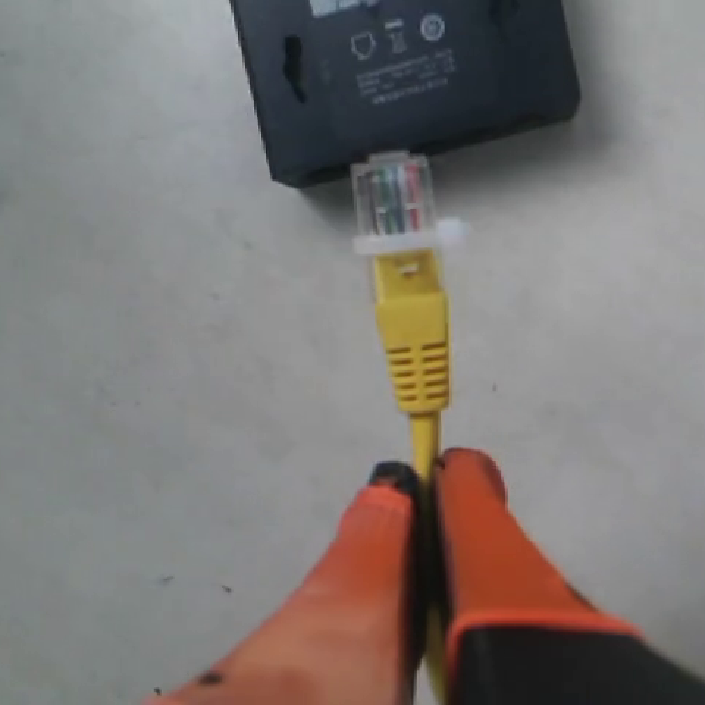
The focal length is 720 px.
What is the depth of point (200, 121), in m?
0.216
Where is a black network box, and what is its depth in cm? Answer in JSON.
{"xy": [354, 80], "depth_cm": 18.5}
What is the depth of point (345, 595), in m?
0.078
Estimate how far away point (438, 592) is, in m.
0.106
